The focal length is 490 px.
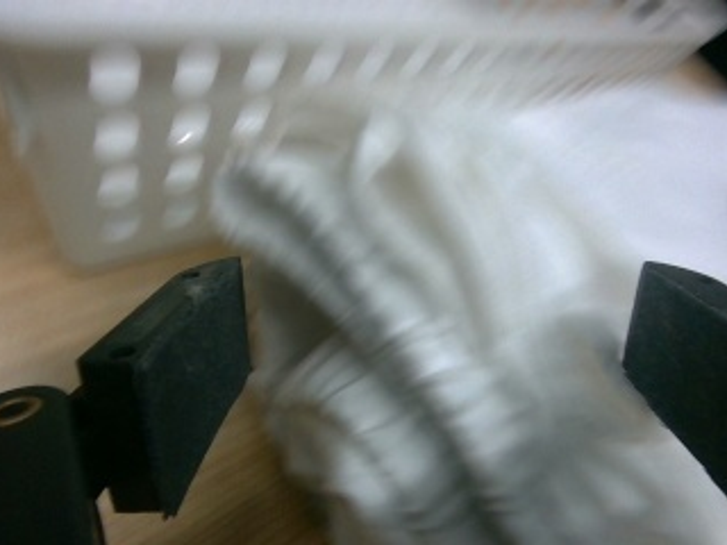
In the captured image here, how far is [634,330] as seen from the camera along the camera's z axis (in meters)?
0.094

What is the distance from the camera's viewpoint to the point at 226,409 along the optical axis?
0.300 feet

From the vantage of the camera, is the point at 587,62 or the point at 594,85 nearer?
the point at 587,62

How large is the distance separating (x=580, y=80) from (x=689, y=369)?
156 mm

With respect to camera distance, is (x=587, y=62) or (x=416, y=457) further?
(x=587, y=62)

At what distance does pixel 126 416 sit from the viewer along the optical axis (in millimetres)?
66

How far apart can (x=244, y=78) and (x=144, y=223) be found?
0.169ft

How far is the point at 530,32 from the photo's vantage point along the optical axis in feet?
0.475

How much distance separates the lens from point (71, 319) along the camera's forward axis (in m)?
0.134

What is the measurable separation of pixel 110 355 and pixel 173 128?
0.060m

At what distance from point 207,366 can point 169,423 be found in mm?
14

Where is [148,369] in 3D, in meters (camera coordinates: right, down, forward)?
(-0.028, 0.012, 0.065)

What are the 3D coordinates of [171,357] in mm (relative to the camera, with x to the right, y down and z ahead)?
(-27, 12, 71)

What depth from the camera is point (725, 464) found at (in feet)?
0.236

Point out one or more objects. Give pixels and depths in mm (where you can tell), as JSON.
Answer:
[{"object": "basket", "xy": [253, 126], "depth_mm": 116}, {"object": "cloth", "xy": [423, 364]}]

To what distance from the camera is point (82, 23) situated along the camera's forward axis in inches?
3.05

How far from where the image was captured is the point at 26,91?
8.5cm
